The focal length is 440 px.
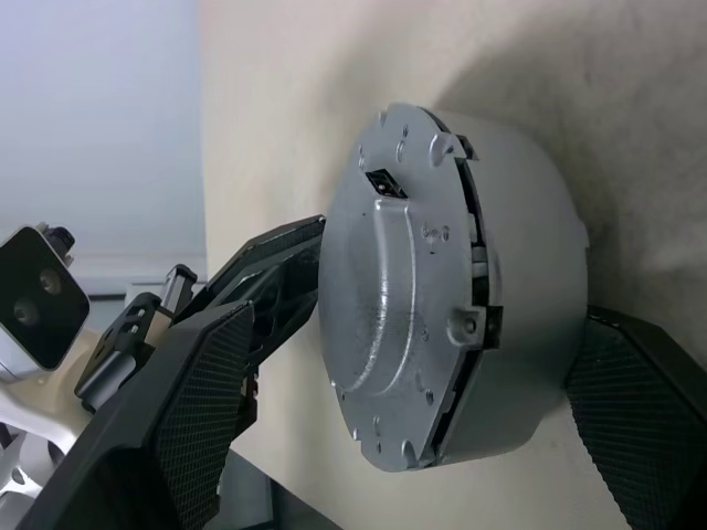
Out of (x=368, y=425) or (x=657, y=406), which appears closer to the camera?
(x=657, y=406)

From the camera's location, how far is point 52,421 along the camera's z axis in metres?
0.133

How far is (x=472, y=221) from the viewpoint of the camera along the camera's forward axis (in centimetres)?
7.4

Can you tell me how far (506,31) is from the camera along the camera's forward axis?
11.3 centimetres

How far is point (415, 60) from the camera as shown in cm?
15.0

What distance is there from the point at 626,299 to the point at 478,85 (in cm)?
7.0

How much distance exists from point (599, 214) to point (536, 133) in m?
0.026

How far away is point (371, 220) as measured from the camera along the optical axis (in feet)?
0.303

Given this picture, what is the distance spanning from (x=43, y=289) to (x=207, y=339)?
10.0cm

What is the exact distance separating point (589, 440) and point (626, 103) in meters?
0.065

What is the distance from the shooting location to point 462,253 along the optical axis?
7.4 centimetres

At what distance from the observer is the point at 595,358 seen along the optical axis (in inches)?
2.98

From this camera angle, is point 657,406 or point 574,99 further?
point 574,99

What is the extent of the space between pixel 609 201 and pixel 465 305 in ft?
0.141

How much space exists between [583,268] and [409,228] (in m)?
0.033

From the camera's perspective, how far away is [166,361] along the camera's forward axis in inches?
2.72

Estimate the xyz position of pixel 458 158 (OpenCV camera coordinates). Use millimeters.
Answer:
(20, -19, 77)

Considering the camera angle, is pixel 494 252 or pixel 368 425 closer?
pixel 494 252

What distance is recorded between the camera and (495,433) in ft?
0.280

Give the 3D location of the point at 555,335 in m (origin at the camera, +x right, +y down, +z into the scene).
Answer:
(0.037, 0.012, 0.078)

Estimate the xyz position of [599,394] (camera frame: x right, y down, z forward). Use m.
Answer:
(0.044, 0.023, 0.076)
